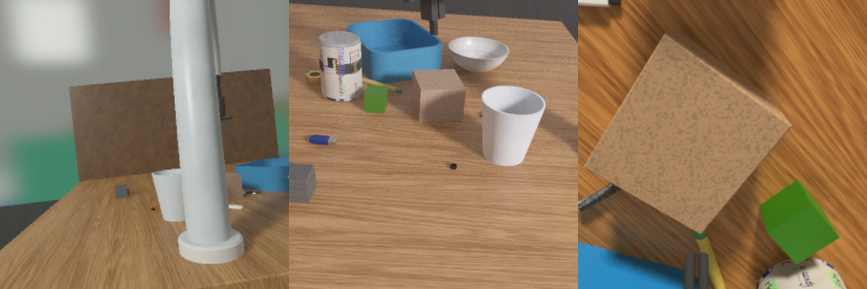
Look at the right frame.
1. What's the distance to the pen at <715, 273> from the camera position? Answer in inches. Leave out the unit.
10.8
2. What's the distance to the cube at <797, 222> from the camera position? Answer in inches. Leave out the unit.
9.0
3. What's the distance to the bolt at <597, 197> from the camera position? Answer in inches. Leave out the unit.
9.5
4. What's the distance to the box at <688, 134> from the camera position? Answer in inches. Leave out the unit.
6.9
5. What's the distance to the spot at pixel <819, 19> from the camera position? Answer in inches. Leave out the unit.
8.5
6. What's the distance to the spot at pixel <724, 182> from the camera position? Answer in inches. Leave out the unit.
7.3
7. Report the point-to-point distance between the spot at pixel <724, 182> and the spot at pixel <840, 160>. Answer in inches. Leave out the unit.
4.2
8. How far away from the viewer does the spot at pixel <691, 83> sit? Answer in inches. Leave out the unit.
6.5
